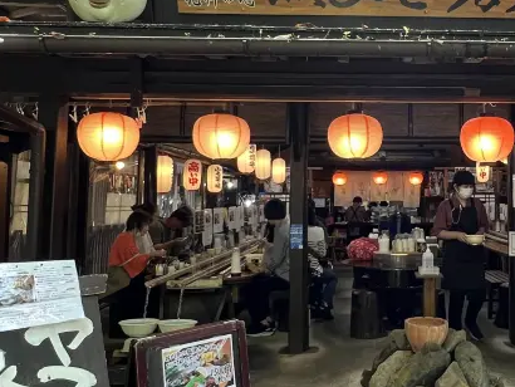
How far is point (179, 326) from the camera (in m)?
4.887
